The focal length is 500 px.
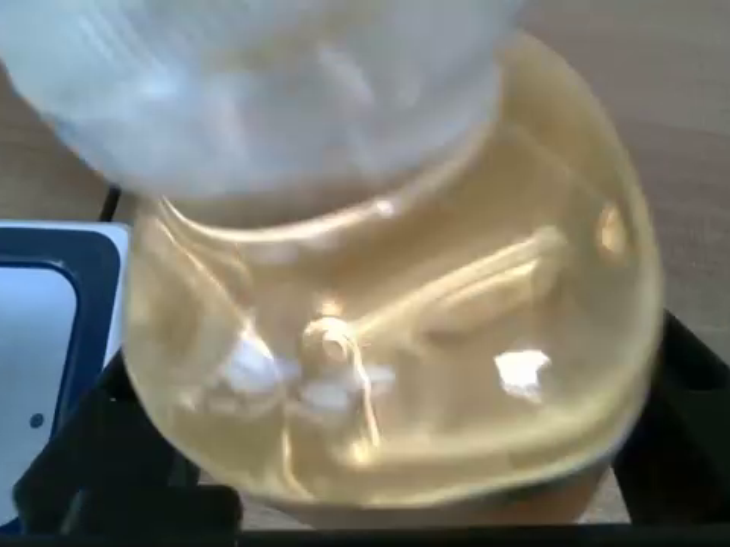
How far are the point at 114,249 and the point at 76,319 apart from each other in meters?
0.021

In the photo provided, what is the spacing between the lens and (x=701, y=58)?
278 mm

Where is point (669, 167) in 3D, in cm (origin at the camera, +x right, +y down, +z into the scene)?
(14.6, -5.1, 24.1)

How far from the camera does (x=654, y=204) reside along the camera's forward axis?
0.231m

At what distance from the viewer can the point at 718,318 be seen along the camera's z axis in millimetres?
204

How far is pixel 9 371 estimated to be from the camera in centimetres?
12.5

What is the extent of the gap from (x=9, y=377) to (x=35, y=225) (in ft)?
0.138

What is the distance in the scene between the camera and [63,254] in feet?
0.435

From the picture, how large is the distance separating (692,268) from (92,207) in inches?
10.43

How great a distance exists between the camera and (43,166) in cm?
23.1

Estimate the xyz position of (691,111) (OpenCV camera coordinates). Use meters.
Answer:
(0.167, -0.083, 0.259)

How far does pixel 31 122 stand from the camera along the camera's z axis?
24.4 cm

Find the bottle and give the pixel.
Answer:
(393, 350)

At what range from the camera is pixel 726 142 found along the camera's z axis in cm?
24.9
